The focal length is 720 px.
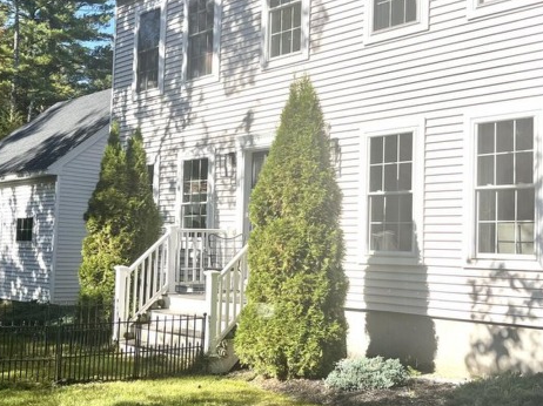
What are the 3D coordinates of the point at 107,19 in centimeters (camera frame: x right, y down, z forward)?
(-801, -902, 3554)

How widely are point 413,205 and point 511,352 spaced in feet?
7.57

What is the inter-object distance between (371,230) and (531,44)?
330cm

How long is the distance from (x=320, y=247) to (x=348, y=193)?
164 centimetres

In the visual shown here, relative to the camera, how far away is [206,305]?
10281 millimetres

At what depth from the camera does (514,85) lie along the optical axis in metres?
8.47

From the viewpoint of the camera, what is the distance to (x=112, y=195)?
42.7ft

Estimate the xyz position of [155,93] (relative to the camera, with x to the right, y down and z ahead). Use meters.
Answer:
(-2.26, -2.16, 14.21)

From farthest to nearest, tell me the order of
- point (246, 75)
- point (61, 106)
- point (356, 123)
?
point (61, 106) → point (246, 75) → point (356, 123)

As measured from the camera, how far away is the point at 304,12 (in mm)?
11317

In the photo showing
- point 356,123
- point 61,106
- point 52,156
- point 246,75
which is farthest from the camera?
point 61,106

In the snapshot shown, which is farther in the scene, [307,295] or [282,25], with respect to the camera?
[282,25]

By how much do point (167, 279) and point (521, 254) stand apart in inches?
223

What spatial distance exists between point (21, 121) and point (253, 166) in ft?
76.1

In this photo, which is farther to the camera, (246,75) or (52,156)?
(52,156)

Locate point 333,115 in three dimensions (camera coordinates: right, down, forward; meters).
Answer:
(0.93, -1.32, 10.75)

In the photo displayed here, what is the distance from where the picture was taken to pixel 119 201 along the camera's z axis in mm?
12935

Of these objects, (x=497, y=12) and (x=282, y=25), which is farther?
(x=282, y=25)

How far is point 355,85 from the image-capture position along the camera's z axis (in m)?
10.5

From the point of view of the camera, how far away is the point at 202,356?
964 cm

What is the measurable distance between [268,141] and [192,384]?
443 centimetres

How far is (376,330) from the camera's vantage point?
9814 mm

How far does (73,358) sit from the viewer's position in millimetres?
9124
